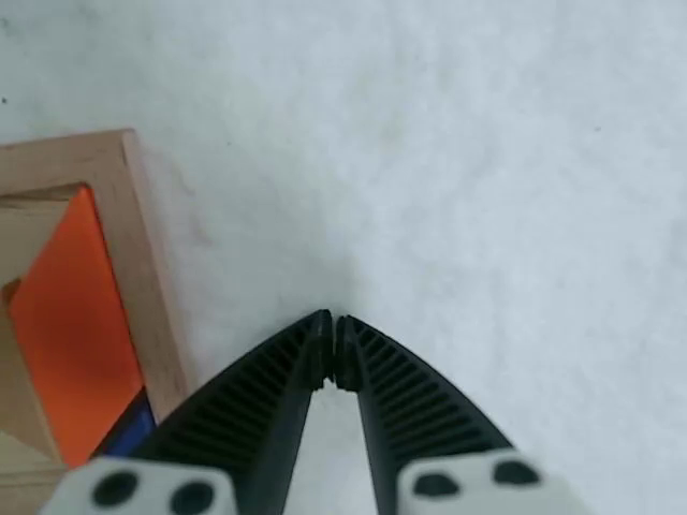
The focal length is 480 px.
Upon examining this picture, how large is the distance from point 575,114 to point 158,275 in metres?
0.099

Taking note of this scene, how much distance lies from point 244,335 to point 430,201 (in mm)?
57

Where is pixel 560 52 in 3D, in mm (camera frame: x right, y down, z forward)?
(43, -43, 102)

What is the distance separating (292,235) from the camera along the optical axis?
0.113 m

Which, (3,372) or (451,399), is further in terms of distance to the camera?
(3,372)

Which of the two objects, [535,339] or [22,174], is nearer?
[22,174]

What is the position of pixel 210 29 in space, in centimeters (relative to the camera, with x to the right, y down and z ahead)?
(-2.9, -4.6, 9.8)

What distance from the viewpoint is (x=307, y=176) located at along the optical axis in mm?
109

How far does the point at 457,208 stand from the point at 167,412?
8.6 cm

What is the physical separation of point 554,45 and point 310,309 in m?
0.080

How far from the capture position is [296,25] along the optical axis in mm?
98

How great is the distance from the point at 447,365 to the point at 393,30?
0.265ft

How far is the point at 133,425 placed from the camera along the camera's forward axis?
11.9 centimetres

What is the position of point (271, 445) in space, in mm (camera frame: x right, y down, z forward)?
(-15, 32, 82)

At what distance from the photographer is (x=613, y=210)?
0.373 ft

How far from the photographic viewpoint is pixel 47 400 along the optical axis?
11.6cm

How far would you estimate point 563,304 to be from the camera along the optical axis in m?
0.121

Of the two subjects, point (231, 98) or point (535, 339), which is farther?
point (535, 339)

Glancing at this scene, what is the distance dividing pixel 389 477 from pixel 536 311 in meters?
0.065

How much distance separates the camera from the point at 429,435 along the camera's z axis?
0.273ft

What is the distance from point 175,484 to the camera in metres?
0.069
